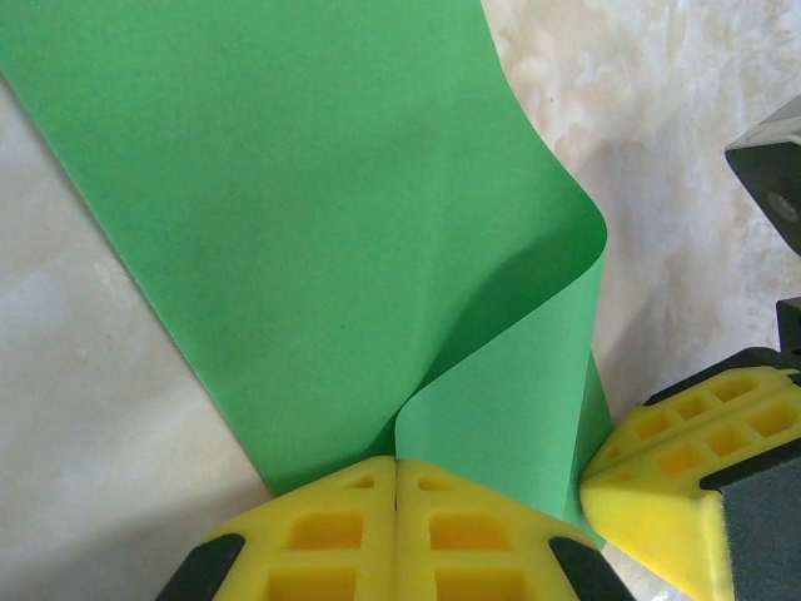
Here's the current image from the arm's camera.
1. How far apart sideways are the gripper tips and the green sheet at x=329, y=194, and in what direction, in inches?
0.5 inches to the left.
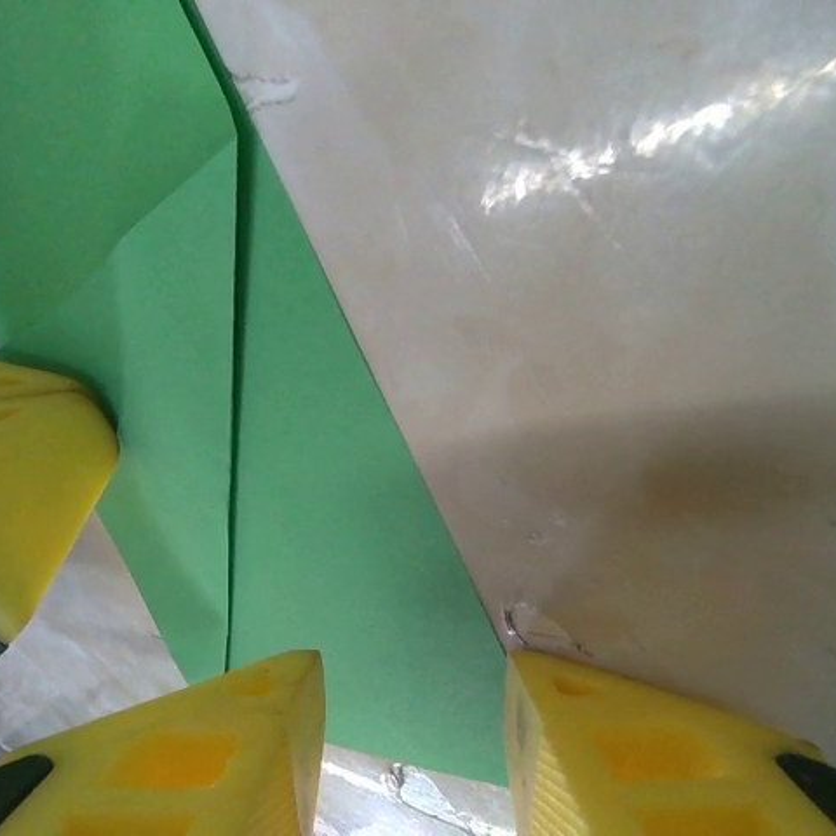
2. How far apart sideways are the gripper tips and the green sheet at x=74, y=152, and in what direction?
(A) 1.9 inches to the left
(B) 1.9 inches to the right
(A) 1.9 inches to the left
